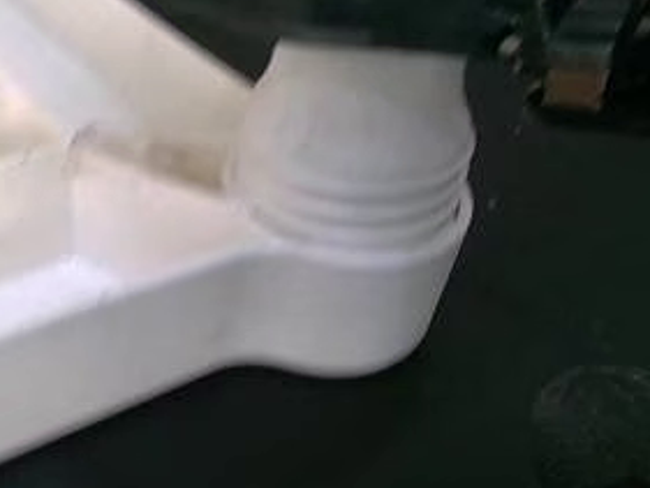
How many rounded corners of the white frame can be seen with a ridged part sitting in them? Just one rounded corner with a ridged part in it is visible.
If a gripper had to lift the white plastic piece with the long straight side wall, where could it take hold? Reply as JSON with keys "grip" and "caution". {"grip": "pinch the straight side wall, away from the rounded corner", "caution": "the corner has another white part sitting in it, so lift gently in case the two are joined"}
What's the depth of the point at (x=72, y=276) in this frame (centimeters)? 21.7 cm
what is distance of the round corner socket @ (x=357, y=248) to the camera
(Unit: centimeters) 19.7 cm
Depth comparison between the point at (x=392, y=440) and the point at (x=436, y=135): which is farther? the point at (x=392, y=440)
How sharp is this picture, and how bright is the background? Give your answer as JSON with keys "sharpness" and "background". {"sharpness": "soft and somewhat blurry", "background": "very dark"}
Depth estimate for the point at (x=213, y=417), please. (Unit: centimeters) 21.1 cm
